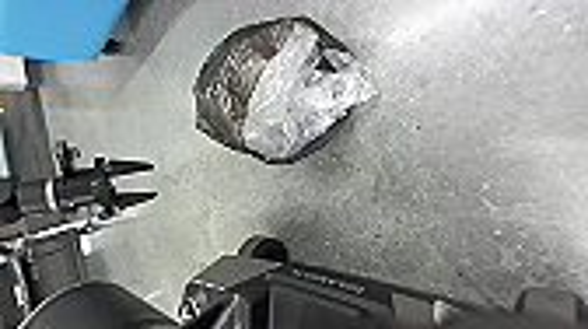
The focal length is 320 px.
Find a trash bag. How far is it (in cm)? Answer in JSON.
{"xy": [281, 82], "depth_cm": 56.9}
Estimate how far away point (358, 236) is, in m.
0.678
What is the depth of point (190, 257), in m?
1.175
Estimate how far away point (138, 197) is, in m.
0.591
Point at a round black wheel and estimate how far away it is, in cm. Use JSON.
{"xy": [267, 246], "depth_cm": 77.7}
